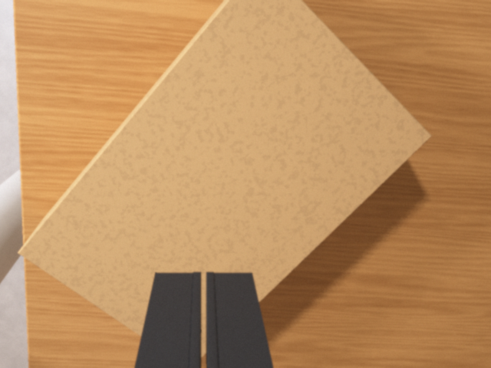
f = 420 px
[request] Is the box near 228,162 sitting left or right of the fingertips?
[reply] Right, no doubt.
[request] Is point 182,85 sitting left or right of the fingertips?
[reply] Left, no doubt.
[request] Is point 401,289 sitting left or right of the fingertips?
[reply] Right, no doubt.
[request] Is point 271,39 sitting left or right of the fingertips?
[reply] Right, no doubt.
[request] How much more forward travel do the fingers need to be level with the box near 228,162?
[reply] About 20 centimetres, forward only.
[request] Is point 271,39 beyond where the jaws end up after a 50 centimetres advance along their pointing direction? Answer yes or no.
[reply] no
